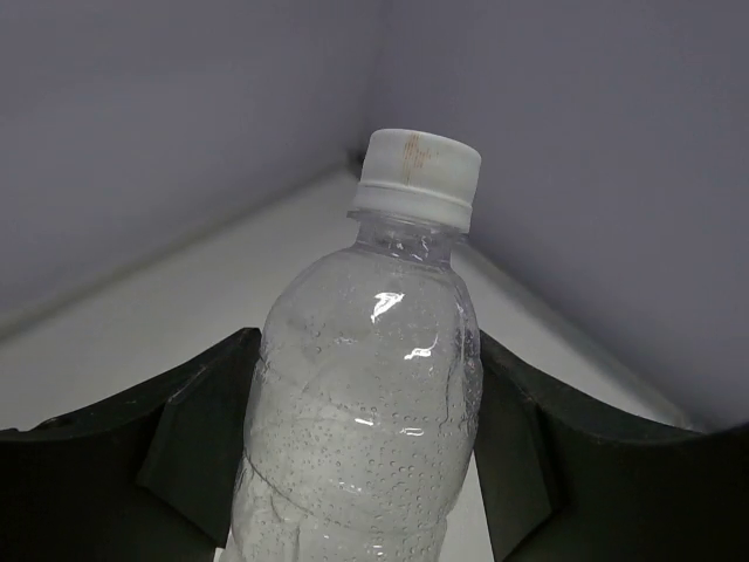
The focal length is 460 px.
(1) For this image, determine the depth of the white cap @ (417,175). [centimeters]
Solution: 10.5 centimeters, roughly.
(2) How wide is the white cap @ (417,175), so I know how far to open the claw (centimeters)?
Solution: Around 2.0 centimeters across.
